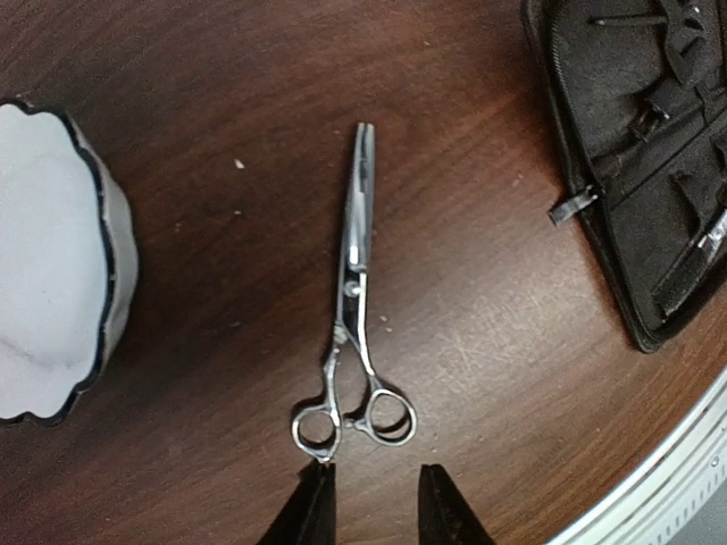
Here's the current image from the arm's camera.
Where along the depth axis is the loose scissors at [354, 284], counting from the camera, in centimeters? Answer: It's 16.2 centimeters away.
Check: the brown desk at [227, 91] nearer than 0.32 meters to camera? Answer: yes
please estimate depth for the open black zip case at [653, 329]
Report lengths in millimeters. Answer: 181 millimeters from the camera.
